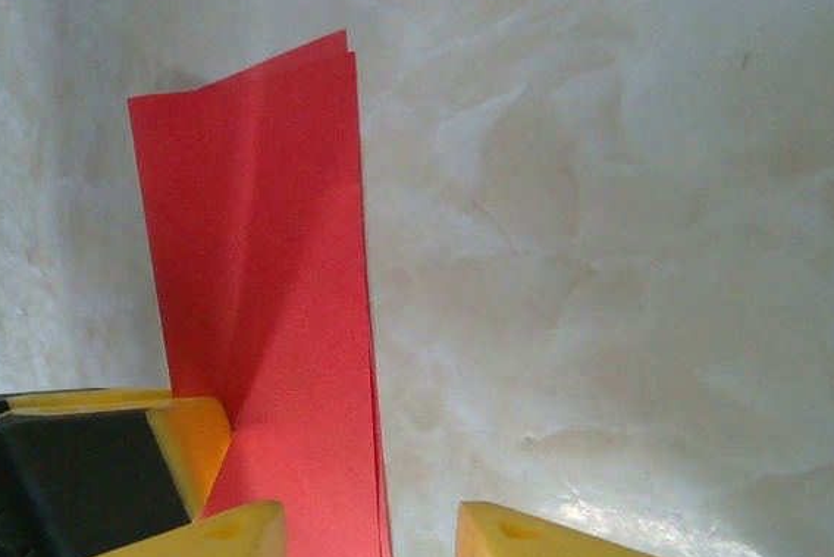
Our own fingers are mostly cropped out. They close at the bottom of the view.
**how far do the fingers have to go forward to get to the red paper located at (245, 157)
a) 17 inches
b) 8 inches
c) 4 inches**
c

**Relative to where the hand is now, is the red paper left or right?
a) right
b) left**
b

